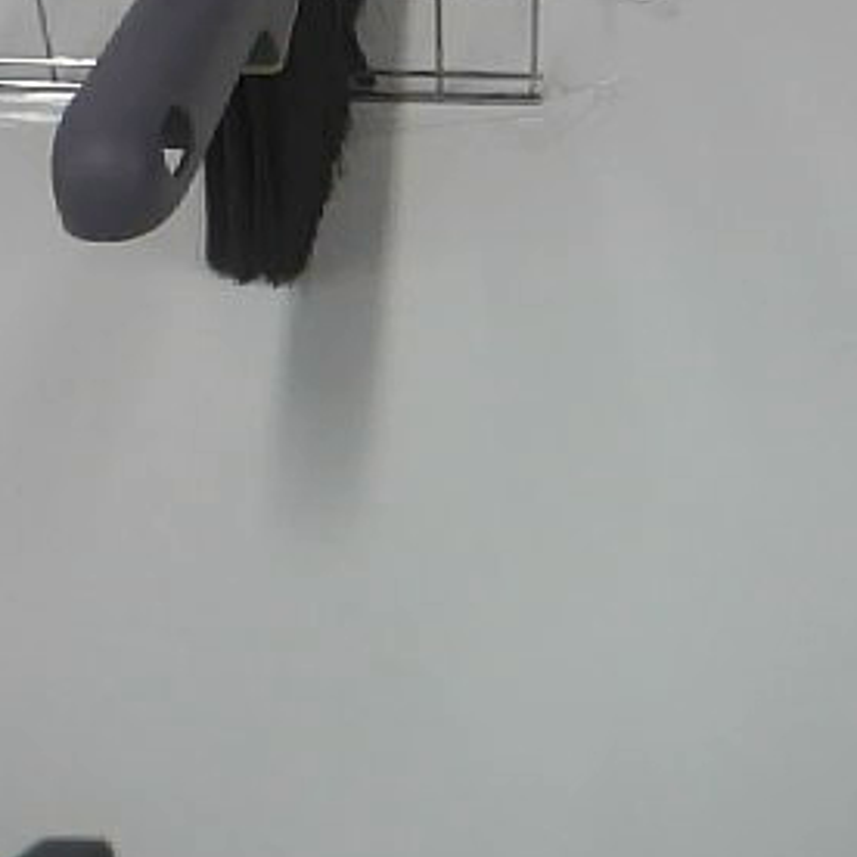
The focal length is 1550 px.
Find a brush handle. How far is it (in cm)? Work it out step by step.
Pixel: (212, 13)
Edge pixels: (131, 5), (241, 75)
Size in the image = √((241 - 131)² + (75 - 5)²) = 130 px
True size ≈ 3.1 cm
Depth = focal length · true size / size in the image = 1550 · 3.1 / 130 = 37.0 cm
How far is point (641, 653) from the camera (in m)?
0.429
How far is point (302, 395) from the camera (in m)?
0.492
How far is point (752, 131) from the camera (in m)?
0.594
